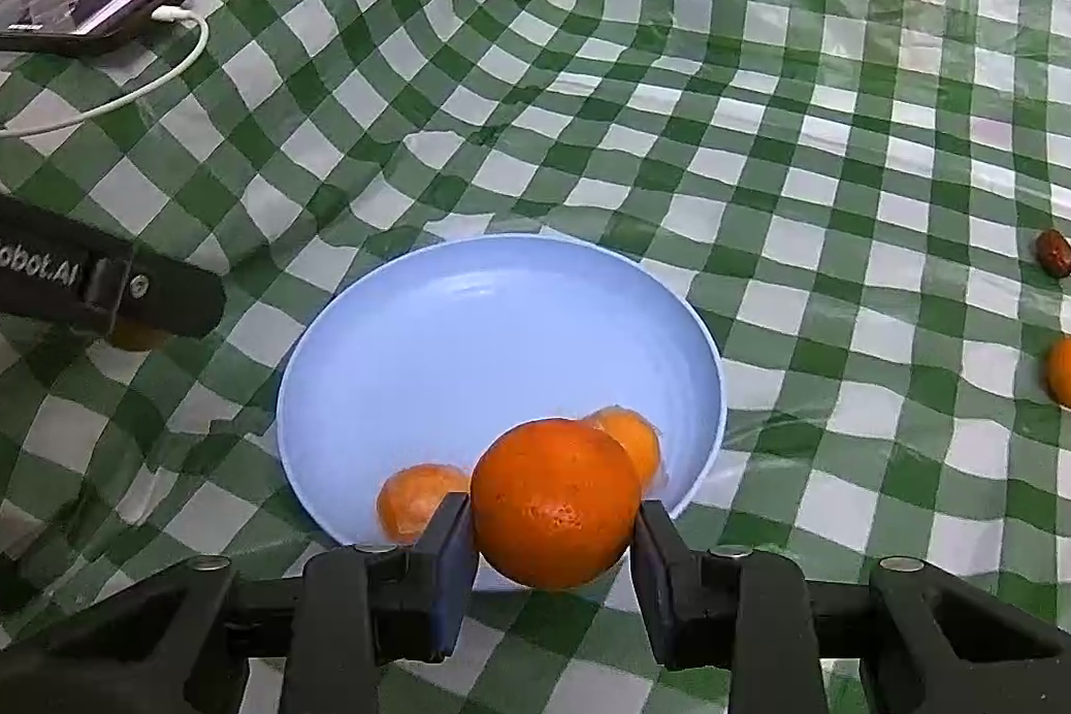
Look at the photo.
[request] From this photo, how wide is the orange near x=553, y=489?
[reply] approximately 31 millimeters
[request] What is the distance between the plate near x=461, y=339 and the orange near x=553, y=489, measured point to point?
[reply] approximately 256 millimeters
